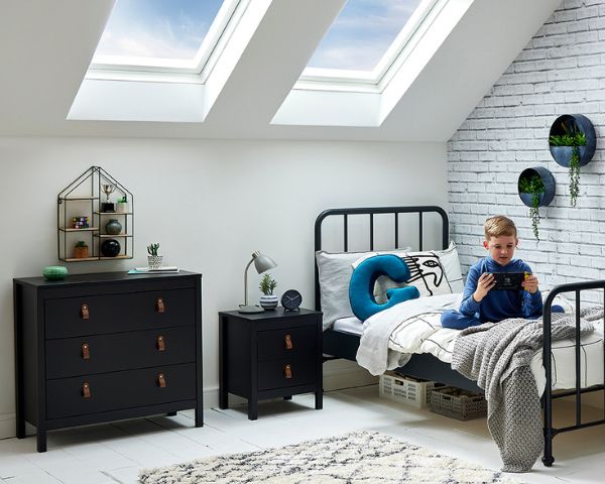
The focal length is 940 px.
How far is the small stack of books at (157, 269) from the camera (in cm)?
446.1
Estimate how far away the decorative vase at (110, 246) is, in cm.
447.7
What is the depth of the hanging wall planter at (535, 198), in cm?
490.2
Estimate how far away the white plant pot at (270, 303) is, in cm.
478.1
